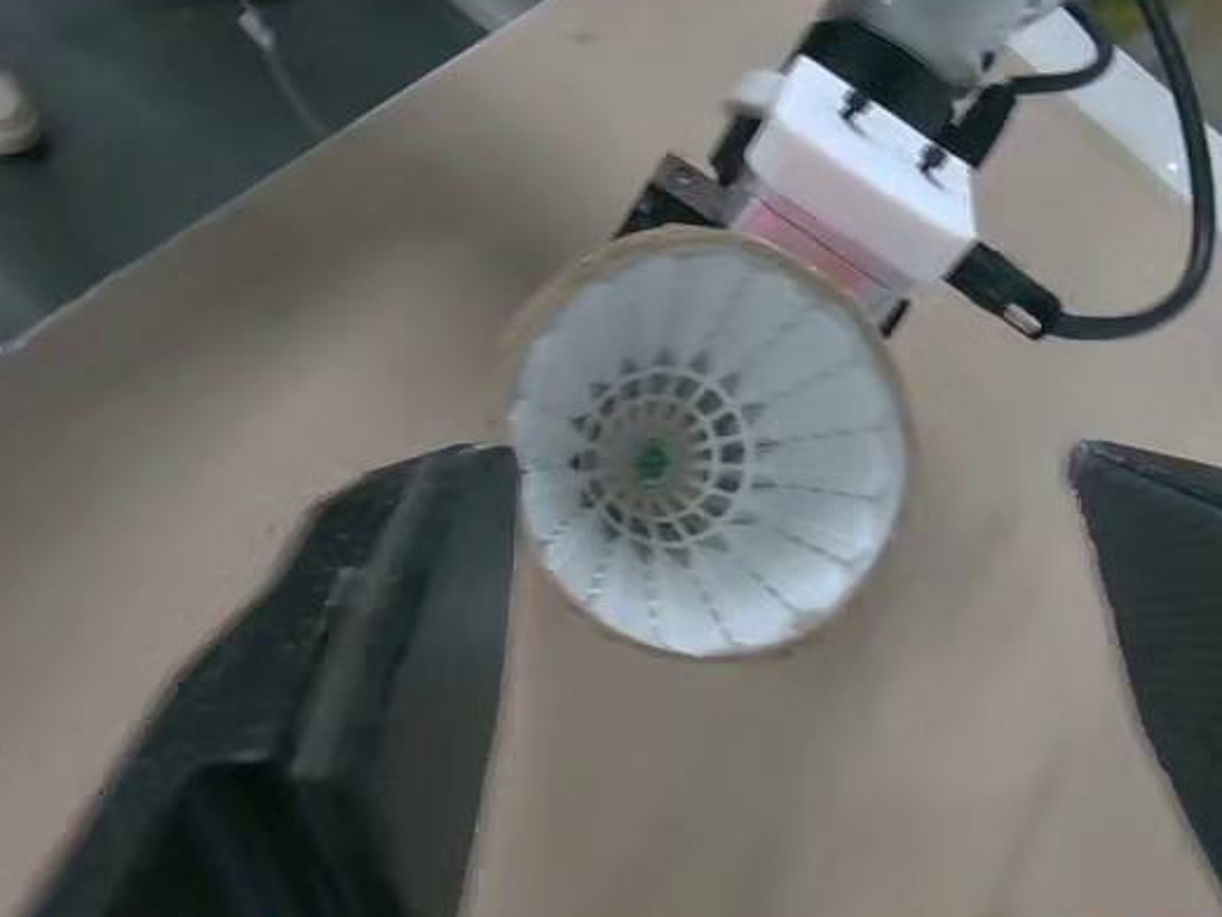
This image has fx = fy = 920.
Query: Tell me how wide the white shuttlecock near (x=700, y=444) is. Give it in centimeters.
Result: 6.7 cm
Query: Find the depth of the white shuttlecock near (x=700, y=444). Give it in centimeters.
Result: 17.1 cm
